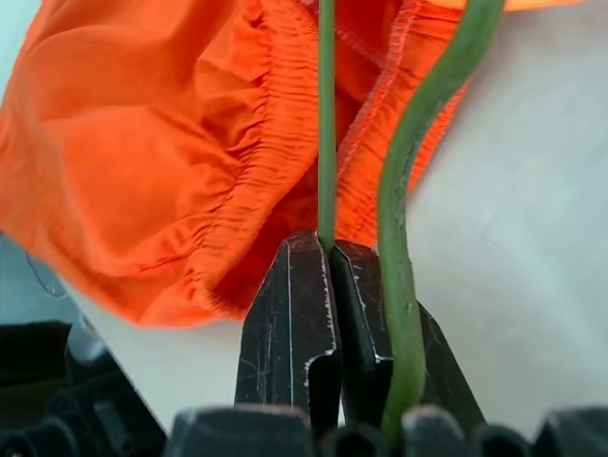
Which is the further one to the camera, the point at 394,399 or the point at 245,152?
the point at 245,152

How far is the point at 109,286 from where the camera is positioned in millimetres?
180

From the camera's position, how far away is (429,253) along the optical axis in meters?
0.142

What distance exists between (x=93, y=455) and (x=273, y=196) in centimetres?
26.7

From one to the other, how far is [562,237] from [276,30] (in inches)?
4.38

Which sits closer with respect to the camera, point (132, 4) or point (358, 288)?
point (358, 288)

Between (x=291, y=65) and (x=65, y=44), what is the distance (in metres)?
0.114

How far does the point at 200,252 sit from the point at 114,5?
133 mm

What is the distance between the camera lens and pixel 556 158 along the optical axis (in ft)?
0.425

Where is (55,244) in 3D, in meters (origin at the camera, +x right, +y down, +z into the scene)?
(-0.116, 0.007, 0.185)

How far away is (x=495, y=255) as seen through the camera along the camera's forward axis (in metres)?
0.135

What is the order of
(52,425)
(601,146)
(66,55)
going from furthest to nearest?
(52,425) → (66,55) → (601,146)

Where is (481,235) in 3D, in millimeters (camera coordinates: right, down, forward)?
(59, 2, 137)

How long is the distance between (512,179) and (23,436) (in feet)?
1.104

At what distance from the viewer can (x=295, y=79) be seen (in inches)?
5.01

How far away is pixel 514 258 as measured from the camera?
0.437ft

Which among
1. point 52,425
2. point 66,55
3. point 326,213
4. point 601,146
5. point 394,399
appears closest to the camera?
point 394,399

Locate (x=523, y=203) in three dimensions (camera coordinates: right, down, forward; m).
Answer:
(0.071, -0.008, 0.133)

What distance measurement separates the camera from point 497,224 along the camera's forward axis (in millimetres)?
136

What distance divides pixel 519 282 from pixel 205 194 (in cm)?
10.9

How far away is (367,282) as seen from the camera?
6.7 cm

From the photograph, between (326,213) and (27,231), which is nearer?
(326,213)

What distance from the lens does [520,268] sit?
0.132 m
